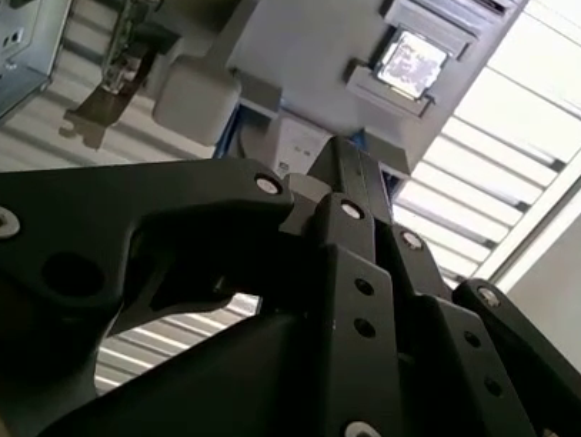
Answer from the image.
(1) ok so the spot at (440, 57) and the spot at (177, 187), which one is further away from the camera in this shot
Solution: The spot at (440, 57) lies farther out.
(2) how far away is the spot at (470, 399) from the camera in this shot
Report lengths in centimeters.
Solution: 7.7 cm.
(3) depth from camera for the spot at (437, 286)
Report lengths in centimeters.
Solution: Around 11.1 cm.
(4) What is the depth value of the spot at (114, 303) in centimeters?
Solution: About 7.1 cm from the camera.
